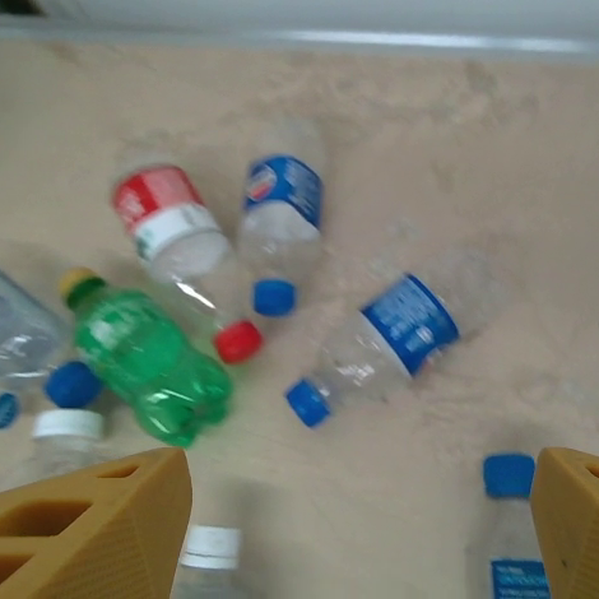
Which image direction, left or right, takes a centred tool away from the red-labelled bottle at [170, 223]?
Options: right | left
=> right
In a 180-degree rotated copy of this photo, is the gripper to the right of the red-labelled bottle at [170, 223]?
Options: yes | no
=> no
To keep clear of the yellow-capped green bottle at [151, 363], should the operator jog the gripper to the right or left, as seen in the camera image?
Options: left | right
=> right
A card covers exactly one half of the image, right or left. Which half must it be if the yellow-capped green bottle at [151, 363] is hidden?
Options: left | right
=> left
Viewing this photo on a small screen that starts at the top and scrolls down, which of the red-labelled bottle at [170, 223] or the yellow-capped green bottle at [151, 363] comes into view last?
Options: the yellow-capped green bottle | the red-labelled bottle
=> the yellow-capped green bottle
